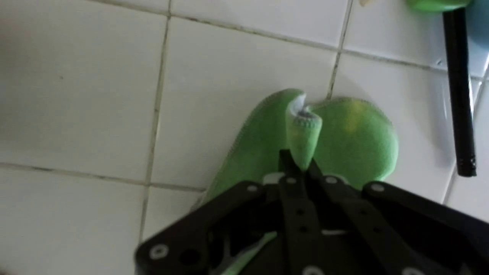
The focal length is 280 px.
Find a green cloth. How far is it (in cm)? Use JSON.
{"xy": [353, 144], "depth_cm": 18.4}
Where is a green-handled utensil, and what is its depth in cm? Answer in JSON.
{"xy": [458, 92], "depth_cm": 18.6}
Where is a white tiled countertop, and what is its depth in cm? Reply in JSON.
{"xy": [95, 99], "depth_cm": 17.7}
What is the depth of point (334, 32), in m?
0.184
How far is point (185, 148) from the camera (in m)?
0.189
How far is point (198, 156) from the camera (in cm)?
19.1
